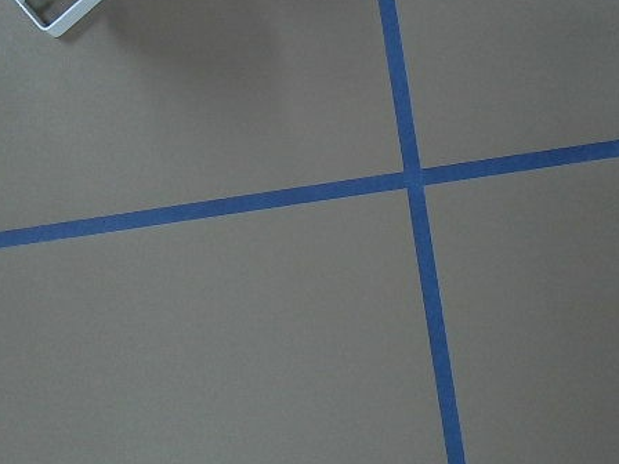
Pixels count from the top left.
depth of the spot at (x=58, y=69)
(1) 84.0 centimetres (2) 39.6 centimetres
Answer:
(2) 39.6 centimetres
What's the range from the camera to the spot at (x=343, y=347)?
(1) 37.7 centimetres (2) 19.0 centimetres
Answer:
(1) 37.7 centimetres
Let me know the depth of the spot at (x=496, y=133).
(1) 51.7 centimetres (2) 26.1 centimetres (3) 72.7 centimetres (4) 36.7 centimetres
Answer:
(4) 36.7 centimetres
what depth is the spot at (x=246, y=102) at
(1) 38.3 centimetres (2) 100.2 centimetres (3) 162.0 centimetres (4) 61.9 centimetres
Answer:
(1) 38.3 centimetres
